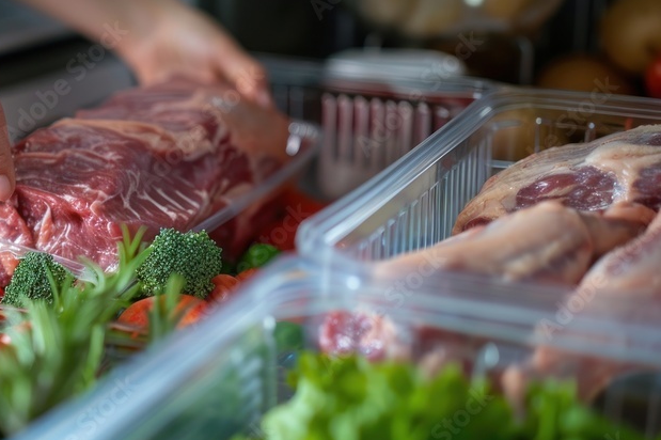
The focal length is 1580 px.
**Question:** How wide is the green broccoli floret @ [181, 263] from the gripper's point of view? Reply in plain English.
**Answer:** I'd estimate 1.8 in.

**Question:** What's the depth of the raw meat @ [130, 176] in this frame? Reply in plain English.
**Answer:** 38.6 in, roughly.

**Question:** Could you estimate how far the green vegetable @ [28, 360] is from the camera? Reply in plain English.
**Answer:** 27.9 in from the camera.

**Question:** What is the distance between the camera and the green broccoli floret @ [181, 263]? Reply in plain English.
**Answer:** Depth: 35.1 in.

